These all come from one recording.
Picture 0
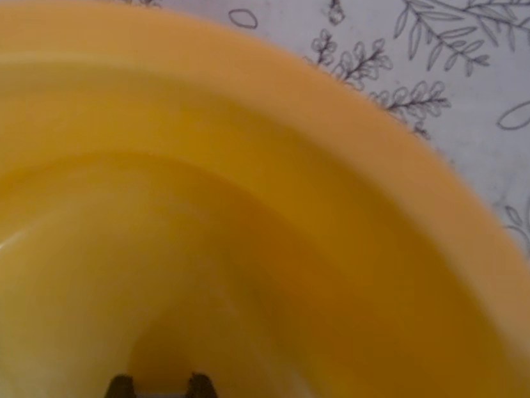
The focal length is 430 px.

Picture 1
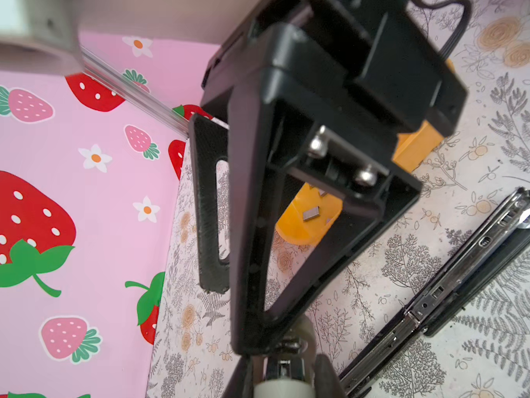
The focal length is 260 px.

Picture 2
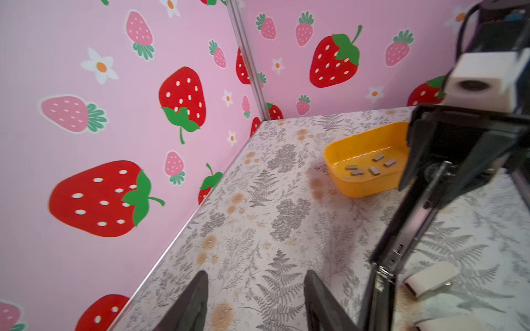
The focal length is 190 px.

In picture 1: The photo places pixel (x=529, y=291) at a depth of 0.19 m.
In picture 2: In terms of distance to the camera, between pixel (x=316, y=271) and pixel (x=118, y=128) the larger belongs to pixel (x=118, y=128).
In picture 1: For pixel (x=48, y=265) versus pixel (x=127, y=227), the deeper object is pixel (x=127, y=227).
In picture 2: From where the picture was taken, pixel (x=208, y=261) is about 0.45 m away.
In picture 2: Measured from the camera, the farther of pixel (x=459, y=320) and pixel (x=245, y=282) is pixel (x=245, y=282).
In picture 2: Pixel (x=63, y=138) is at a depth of 0.36 m.
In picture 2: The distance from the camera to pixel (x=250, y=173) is 0.66 m.
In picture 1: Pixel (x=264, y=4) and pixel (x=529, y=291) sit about 0.28 m from each other.
